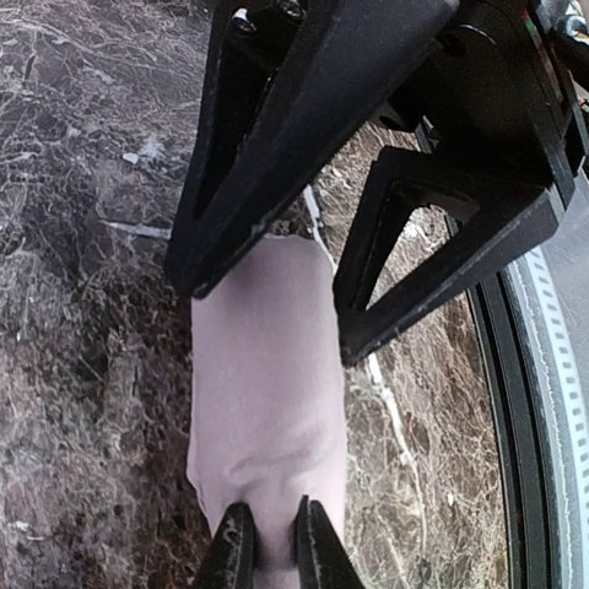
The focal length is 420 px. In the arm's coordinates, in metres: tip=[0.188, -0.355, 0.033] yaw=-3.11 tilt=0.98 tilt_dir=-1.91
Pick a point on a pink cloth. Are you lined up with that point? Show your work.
Pink cloth: at (269, 428)
Going straight down, the gripper lands at: (237, 514)
Gap right in the picture ≈ -0.008 m, ignoring height (the point only appears right of the landing spot because of the viewpoint)
Gap up in the picture ≈ 0.021 m
Picture right, in the arm's axes = (cos(yaw), sin(yaw)) = (cos(-3.11), sin(-3.11)) = (-1.000, -0.032)
Picture up, in the arm's axes = (-sin(yaw), cos(yaw)) = (0.032, -1.000)
Move = gap right · picture right + gap up · picture up = -0.008 · (-1.000, -0.032) + 0.021 · (0.032, -1.000) = (0.009, -0.021) m
New position = tip + move = (0.188, -0.355) + (0.009, -0.021) = (0.197, -0.376) m
Distance to move = √(0.009² + (-0.021)²) = 0.023 m
Lined up (within 0.02 m)? 0.023 ≥ 0.02, so no
